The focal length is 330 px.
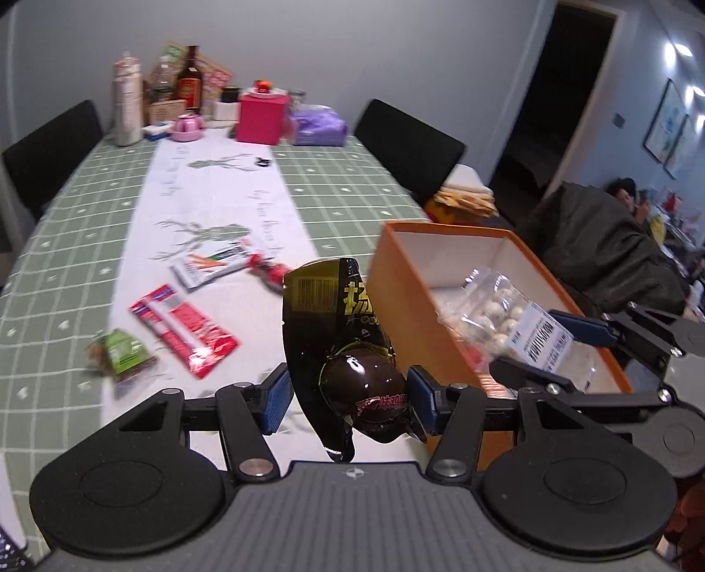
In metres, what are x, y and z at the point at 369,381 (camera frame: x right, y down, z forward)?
(0.006, 0.035, 0.127)

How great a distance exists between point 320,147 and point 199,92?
46.5 centimetres

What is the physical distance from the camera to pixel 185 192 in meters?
0.532

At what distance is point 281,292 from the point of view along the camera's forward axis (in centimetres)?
40.8

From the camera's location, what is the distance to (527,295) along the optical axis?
1.367 ft

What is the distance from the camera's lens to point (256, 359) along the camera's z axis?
332mm

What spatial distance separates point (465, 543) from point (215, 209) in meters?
0.564

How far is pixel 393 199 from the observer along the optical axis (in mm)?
665

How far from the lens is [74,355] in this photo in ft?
0.868

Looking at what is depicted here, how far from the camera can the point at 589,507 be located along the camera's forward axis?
3.8 cm

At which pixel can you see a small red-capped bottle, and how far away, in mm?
[271, 271], 398 mm

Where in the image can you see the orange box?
(399, 282)

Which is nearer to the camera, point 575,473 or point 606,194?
point 575,473

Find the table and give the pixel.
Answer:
(75, 211)

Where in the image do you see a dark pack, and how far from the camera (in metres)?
(342, 335), 0.137 metres

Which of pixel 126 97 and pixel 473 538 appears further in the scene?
pixel 126 97

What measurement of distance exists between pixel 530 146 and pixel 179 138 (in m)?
2.811

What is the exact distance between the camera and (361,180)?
70.3 centimetres

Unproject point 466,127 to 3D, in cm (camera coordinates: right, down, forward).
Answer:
(50.2, -73.7, 126.8)

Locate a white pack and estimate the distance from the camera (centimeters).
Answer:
[216, 262], 40.4 centimeters

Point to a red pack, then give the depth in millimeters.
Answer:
(185,330), 321 millimeters

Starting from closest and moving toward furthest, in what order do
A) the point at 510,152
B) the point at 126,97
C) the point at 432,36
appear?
1. the point at 126,97
2. the point at 432,36
3. the point at 510,152

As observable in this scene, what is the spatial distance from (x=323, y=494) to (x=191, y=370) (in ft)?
0.967
